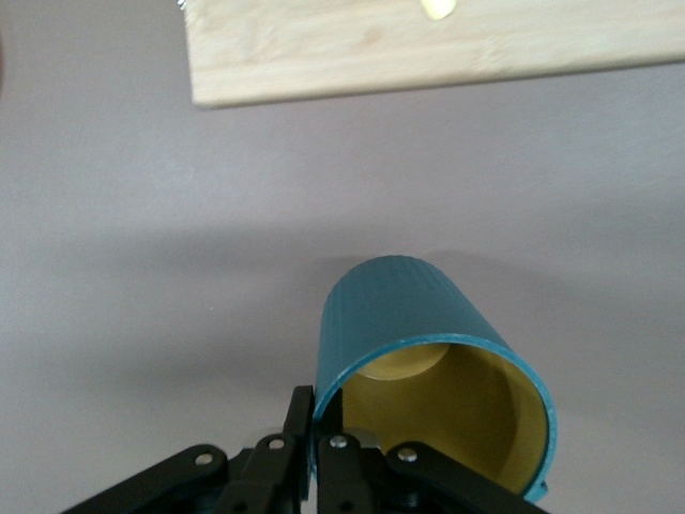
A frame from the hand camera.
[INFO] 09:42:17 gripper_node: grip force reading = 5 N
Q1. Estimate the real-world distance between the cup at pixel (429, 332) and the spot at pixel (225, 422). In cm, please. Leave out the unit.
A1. 23.4

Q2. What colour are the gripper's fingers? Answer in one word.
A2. Black

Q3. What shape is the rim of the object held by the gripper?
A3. Round, like a circle

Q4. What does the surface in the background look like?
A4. It is a plain, smooth grey surface.

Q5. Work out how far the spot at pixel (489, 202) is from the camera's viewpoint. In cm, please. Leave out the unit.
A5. 24.8

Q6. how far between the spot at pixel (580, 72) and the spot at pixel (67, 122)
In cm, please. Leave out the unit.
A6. 33.4

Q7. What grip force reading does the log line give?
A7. The log line gives a grip force reading of 5 N.

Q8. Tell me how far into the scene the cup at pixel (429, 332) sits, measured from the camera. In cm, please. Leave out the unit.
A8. 13.1

